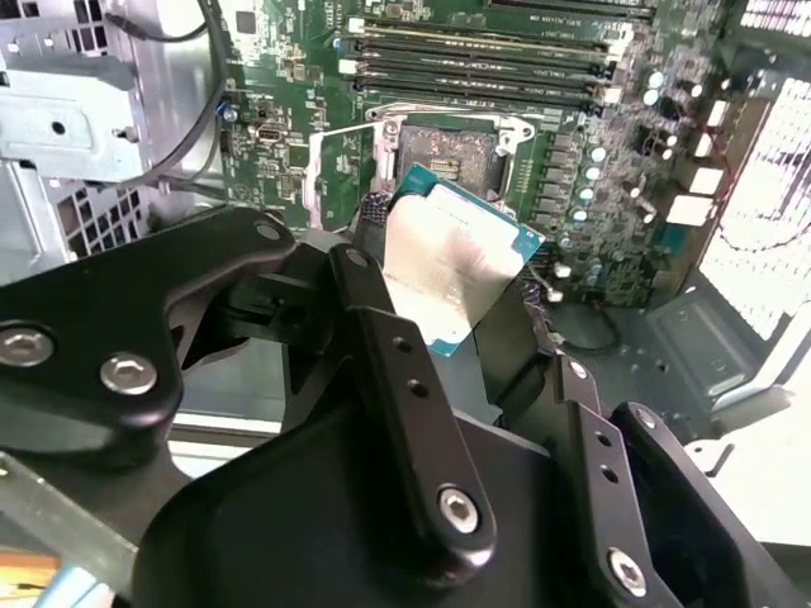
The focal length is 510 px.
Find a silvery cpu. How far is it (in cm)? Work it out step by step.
Location: (450, 247)
Edge pixels: (387, 214), (496, 300)
Apparent span = √((496 - 387)² + (300 - 214)²) = 139 px
True span ≈ 4.3 cm
Distance from the camera = focal length · true span / apparent span = 510 · 4.3 / 139 = 15.8 cm
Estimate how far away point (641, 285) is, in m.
0.36
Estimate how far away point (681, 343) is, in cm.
28.7
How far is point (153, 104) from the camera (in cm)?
31.8
